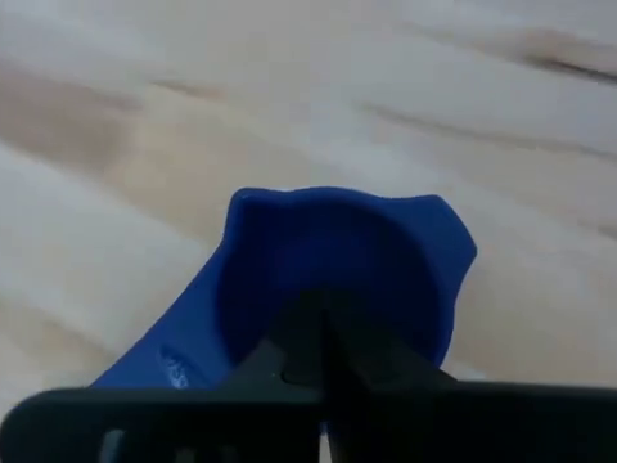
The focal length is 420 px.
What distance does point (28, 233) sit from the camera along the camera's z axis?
0.128 m

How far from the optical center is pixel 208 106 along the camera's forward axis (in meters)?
0.118

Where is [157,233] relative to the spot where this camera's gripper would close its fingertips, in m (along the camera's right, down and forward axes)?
(-0.046, -0.018, 0.010)

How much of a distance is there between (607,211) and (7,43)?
18.2cm

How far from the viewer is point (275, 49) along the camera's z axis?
0.376ft

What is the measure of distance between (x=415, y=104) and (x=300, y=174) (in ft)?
0.112

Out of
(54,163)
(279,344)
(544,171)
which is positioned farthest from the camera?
(54,163)

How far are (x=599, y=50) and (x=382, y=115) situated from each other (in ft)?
0.164

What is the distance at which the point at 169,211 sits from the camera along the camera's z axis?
119 mm

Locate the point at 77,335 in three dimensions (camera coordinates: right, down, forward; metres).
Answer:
(-0.072, 0.032, 0.124)

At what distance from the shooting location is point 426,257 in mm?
102

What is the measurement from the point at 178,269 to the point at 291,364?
65 mm

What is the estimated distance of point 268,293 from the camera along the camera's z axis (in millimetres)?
107

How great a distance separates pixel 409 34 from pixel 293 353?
0.281 ft

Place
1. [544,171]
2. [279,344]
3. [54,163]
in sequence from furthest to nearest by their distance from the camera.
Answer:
[54,163]
[544,171]
[279,344]

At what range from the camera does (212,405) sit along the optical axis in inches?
1.29

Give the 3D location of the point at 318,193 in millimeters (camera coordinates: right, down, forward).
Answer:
(2, -9, 105)

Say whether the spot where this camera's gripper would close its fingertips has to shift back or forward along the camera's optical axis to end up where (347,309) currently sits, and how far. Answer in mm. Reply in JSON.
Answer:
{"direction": "back", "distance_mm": 19}

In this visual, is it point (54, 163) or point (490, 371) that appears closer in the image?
point (490, 371)

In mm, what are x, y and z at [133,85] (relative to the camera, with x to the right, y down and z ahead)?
(-53, -44, 122)

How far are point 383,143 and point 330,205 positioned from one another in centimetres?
2.2

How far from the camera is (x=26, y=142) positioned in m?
0.128

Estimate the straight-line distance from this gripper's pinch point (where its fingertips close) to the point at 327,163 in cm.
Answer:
3.7

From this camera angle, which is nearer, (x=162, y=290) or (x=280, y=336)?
(x=280, y=336)

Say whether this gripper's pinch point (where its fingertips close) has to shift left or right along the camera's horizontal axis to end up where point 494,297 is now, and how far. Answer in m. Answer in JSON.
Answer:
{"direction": "right", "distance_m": 0.043}

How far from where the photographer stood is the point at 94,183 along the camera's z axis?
12.4 cm
